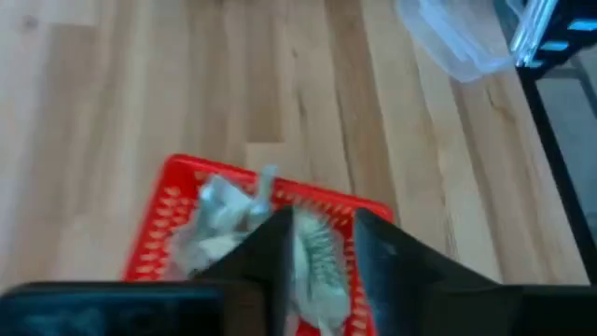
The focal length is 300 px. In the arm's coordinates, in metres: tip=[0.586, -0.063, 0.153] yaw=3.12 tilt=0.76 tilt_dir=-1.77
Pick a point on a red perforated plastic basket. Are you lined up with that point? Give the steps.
Red perforated plastic basket: pixel (187, 171)
Going straight down, the gripper lands at: (285, 263)
Gap right in the image ≈ -0.071 m
Gap up in the image ≈ 0.053 m
Image right, in the arm's axes = (cos(yaw), sin(yaw)) = (cos(3.12), sin(3.12)) = (-1.000, 0.022)
Image up, in the arm's axes = (-sin(yaw), cos(yaw)) = (-0.022, -1.000)
Move = gap right × image right + gap up × image up = -0.071 × (-1.000, 0.022) + 0.053 × (-0.022, -1.000) = (0.070, -0.055) m
Goal = tip + move = (0.586, -0.063) + (0.070, -0.055) = (0.656, -0.118) m
Distance to move = √(0.070² + (-0.055)²) = 0.089 m
Lined up (within 0.02 m)? 0.089 ≥ 0.02, so no
